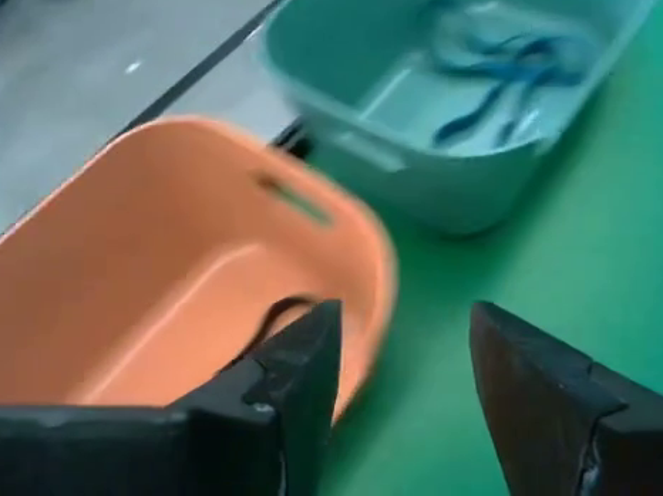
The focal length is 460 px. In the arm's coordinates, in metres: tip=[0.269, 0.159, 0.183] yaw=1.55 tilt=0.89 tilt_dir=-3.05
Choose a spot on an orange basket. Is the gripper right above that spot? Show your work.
Orange basket: pixel (115, 297)
Where the gripper would land: (424, 438)
Offset right in the picture ≈ -0.193 m
Offset up in the picture ≈ 0.083 m
Picture right, in the arm's axes = (cos(yaw), sin(yaw)) = (cos(1.55), sin(1.55)) = (0.021, 1.000)
Picture up, in the arm's axes = (-sin(yaw), cos(yaw)) = (-1.000, 0.021)
Move = offset right · picture right + offset up · picture up = -0.193 · (0.021, 1.000) + 0.083 · (-1.000, 0.021) = (-0.087, -0.191) m
New position = tip + move = (0.269, 0.159) + (-0.087, -0.191) = (0.182, -0.032) m
Distance to move = √((-0.087)² + (-0.191)²) = 0.210 m
Lined up (within 0.02 m)? 0.210 ≥ 0.02, so no
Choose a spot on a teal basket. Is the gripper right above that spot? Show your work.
Teal basket: pixel (346, 40)
Where the gripper would land: (424, 438)
Offset right in the picture ≈ -0.038 m
Offset up in the picture ≈ 0.275 m
Picture right, in the arm's axes = (cos(yaw), sin(yaw)) = (cos(1.55), sin(1.55)) = (0.021, 1.000)
Picture up, in the arm's axes = (-sin(yaw), cos(yaw)) = (-1.000, 0.021)
Move = offset right · picture right + offset up · picture up = -0.038 · (0.021, 1.000) + 0.275 · (-1.000, 0.021) = (-0.276, -0.032) m
New position = tip + move = (0.269, 0.159) + (-0.276, -0.032) = (-0.007, 0.127) m
Distance to move = √((-0.276)² + (-0.032)²) = 0.278 m
Lined up (within 0.02 m)? 0.278 ≥ 0.02, so no
